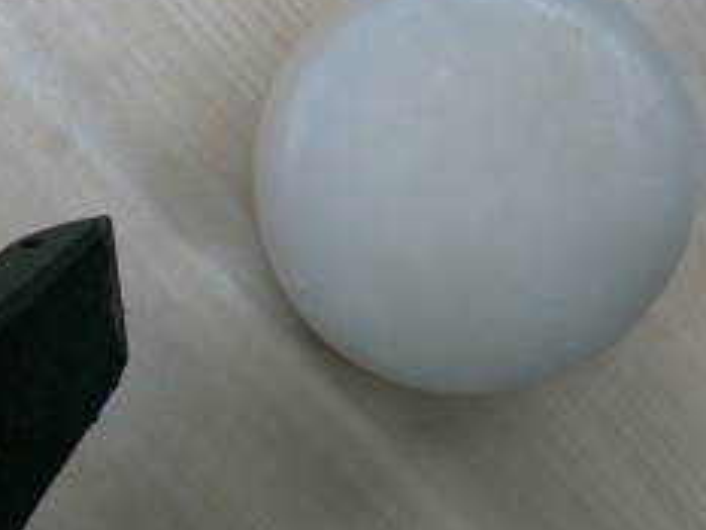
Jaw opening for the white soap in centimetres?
About 6.5 cm.

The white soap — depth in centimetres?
Roughly 9.2 cm from the viewpoint.

